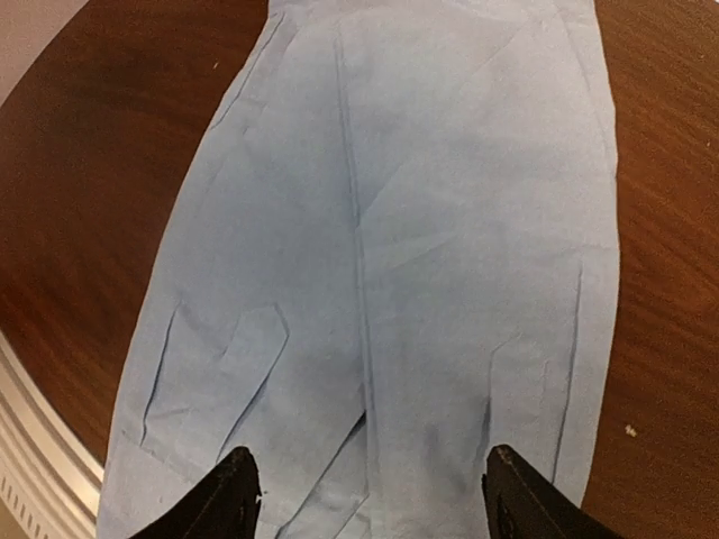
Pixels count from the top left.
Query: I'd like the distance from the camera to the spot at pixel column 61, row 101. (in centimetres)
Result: About 29.1 cm
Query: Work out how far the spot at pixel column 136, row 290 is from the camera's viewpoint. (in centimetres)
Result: About 21.6 cm
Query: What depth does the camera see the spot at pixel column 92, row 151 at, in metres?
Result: About 0.258 m
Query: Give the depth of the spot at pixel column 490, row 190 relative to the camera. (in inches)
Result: About 7.8 in
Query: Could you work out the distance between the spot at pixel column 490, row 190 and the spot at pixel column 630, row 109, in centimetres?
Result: About 14.3 cm
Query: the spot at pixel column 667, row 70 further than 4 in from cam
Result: Yes
